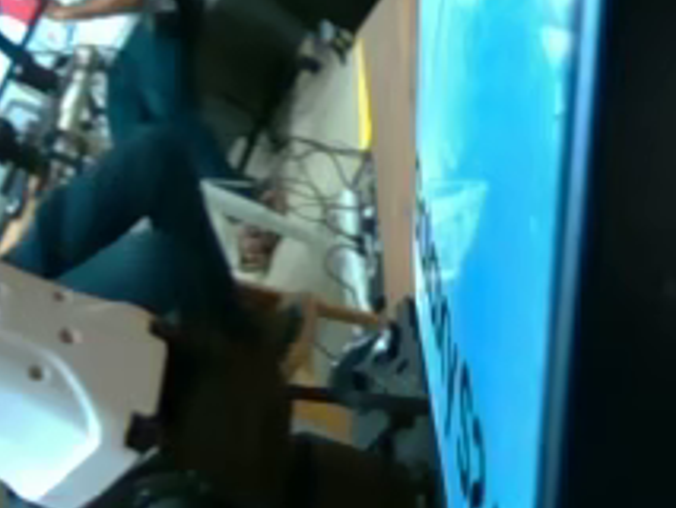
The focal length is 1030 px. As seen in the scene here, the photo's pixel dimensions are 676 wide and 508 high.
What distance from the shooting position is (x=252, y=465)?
1.341 ft

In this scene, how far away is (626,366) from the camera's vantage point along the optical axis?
0.137ft

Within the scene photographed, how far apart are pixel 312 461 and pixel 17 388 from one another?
126mm

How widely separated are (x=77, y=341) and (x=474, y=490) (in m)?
0.33

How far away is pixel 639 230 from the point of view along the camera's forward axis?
4.0 centimetres

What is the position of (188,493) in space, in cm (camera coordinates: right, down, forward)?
(-5.1, 8.6, 38.6)

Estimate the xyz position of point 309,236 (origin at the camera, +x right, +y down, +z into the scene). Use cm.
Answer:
(-7.0, -5.2, 314.4)

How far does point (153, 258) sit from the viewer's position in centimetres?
198.0

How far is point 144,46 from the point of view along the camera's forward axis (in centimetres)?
354.2

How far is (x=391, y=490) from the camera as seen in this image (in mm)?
449

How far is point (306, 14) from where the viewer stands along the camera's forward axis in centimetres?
370.3

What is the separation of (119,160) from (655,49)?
2.10 meters

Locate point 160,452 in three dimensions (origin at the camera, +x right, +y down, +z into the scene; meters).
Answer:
(-0.060, 0.070, 0.381)

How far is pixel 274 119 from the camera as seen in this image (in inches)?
149.52

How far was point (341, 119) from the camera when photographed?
3398mm
